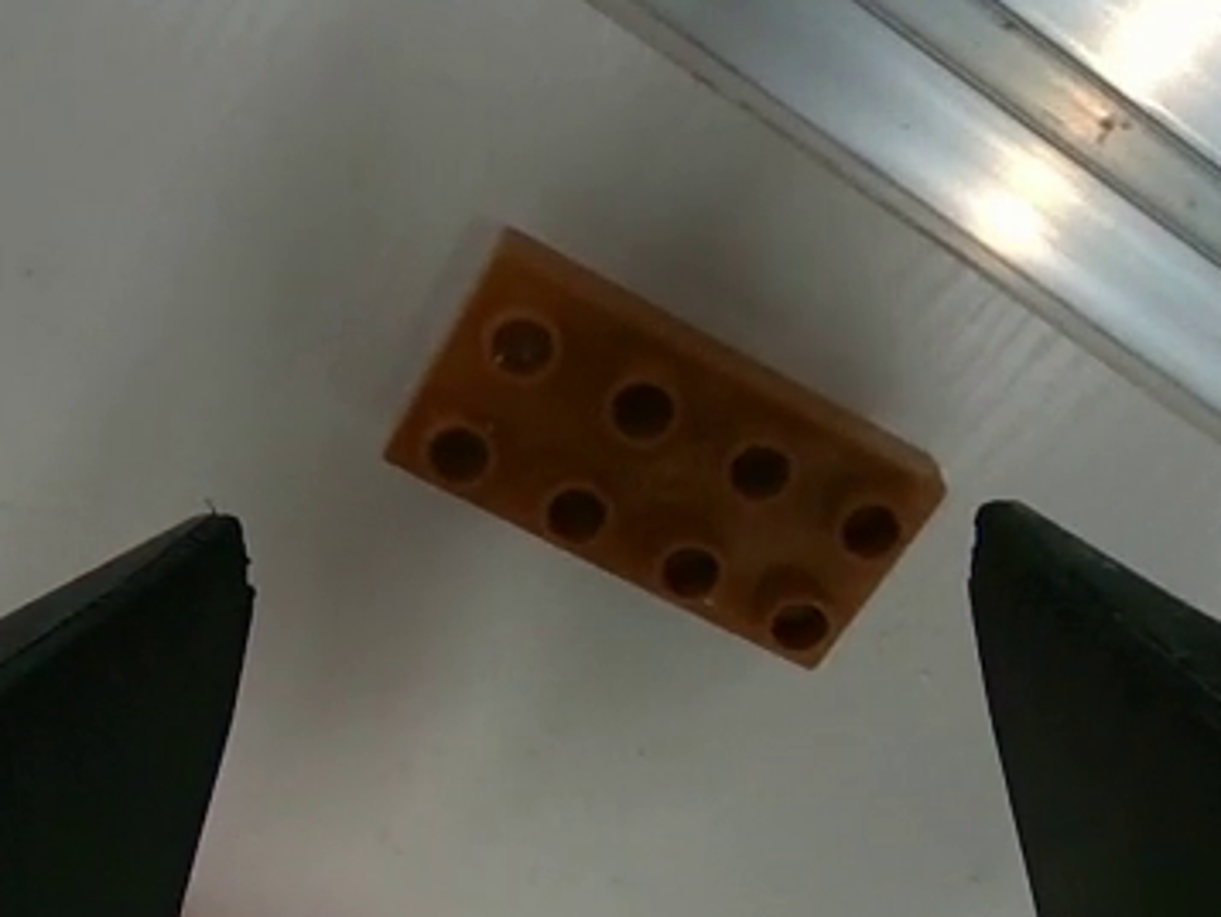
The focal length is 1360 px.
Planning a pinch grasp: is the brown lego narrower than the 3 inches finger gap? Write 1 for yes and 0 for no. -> 1
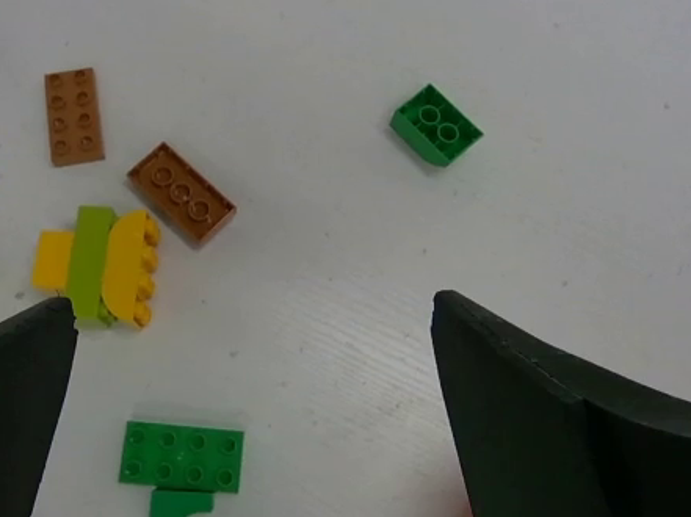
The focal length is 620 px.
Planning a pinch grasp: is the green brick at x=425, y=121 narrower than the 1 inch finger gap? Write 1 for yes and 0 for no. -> 0
